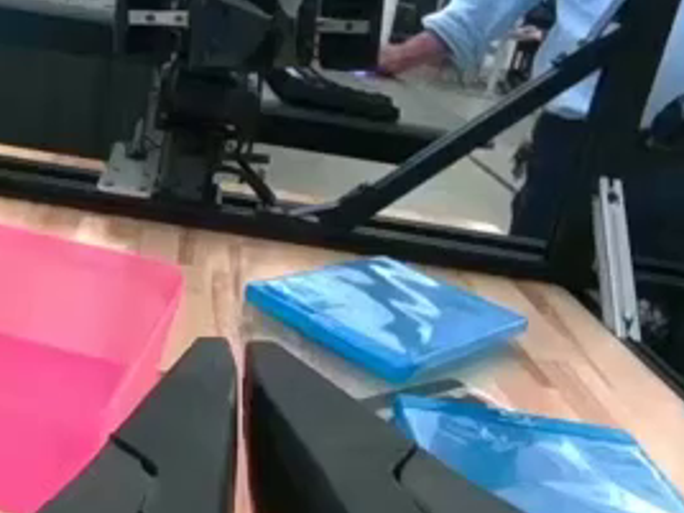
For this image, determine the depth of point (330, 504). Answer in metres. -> 0.070 m
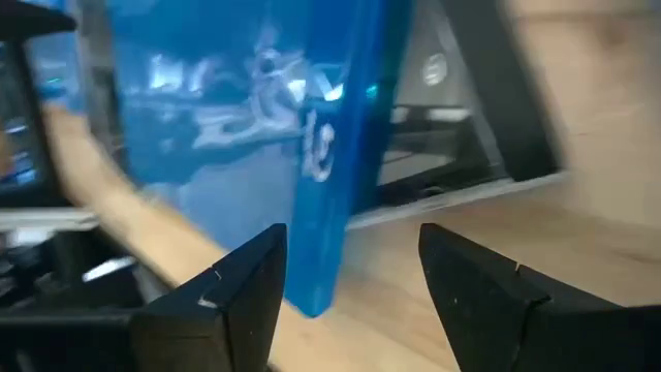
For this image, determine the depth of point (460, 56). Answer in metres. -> 0.094 m
